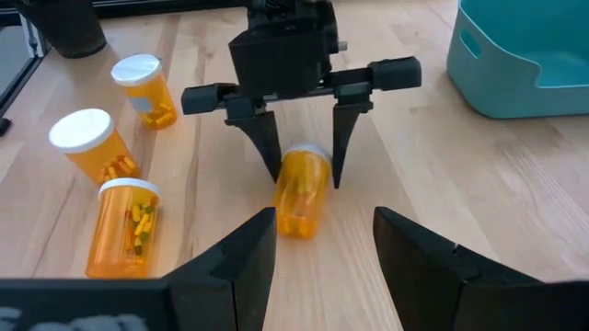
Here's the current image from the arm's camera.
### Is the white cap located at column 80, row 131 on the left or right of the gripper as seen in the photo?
left

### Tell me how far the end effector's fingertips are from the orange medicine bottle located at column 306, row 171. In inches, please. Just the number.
5

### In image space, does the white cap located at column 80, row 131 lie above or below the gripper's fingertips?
Above

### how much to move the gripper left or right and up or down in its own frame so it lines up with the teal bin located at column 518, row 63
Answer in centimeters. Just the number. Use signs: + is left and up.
(-19, 5)

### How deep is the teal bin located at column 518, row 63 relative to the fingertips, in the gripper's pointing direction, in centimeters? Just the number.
18

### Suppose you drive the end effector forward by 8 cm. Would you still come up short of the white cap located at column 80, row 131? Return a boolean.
True

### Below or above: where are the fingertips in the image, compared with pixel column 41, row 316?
Above

